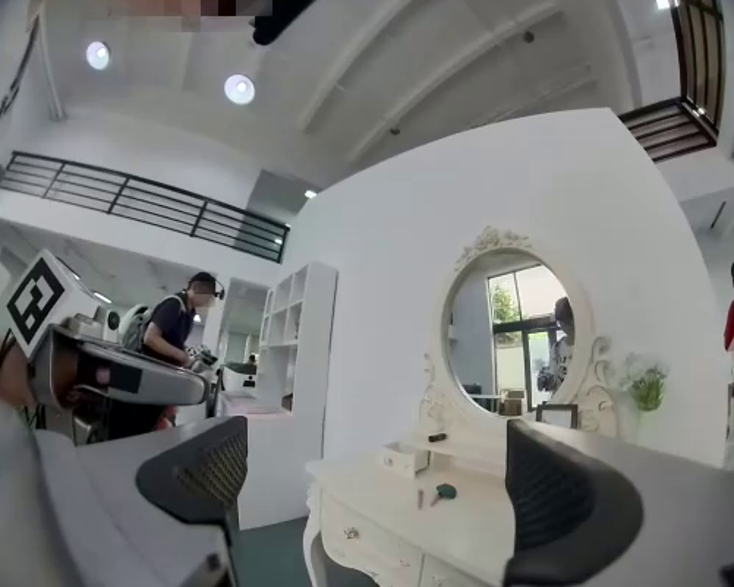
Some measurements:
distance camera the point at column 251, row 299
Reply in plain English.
The camera is separated from the point at column 251, row 299 by 373 cm.
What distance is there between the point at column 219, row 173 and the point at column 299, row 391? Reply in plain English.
From the point at column 219, row 173 to the point at column 299, row 391 it is 463 cm.
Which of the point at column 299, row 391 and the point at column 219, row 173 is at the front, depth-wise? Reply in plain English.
Of the point at column 299, row 391 and the point at column 219, row 173, the camera is closer to the point at column 299, row 391.
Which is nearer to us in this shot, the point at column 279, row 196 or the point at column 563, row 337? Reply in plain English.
Comparing the point at column 279, row 196 with the point at column 563, row 337, the nearer to the camera is the point at column 563, row 337.
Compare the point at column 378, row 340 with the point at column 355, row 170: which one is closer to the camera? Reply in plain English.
Measured from the camera, the closer of the point at column 378, row 340 and the point at column 355, row 170 is the point at column 378, row 340.
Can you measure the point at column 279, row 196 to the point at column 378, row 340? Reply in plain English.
The actual distance between the point at column 279, row 196 and the point at column 378, row 340 is close to 450 cm.
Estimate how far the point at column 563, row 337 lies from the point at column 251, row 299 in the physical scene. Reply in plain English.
A straight line from the point at column 251, row 299 to the point at column 563, row 337 would be 418 cm long.
